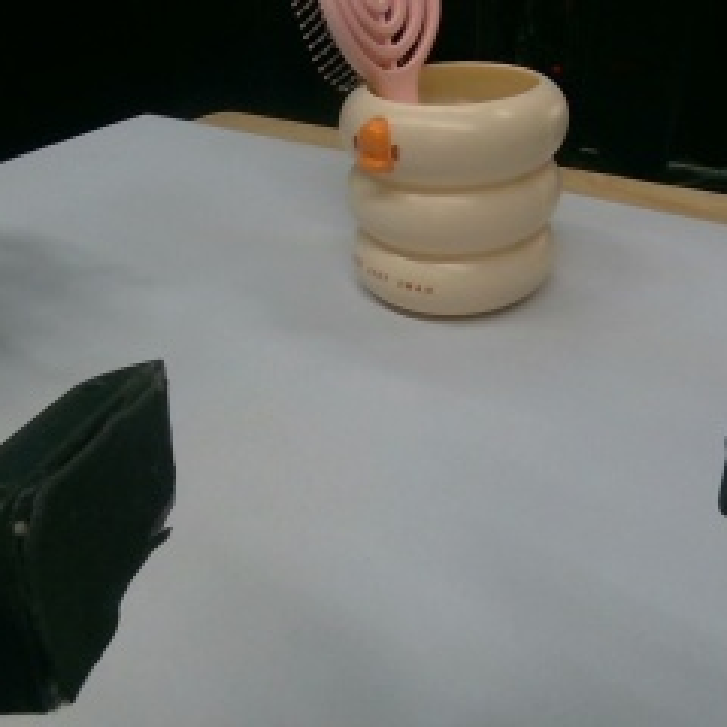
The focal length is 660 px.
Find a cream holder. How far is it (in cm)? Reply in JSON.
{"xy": [455, 177], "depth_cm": 27.5}
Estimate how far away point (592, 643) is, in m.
0.18
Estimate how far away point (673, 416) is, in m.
0.25
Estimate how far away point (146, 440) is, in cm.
8.0
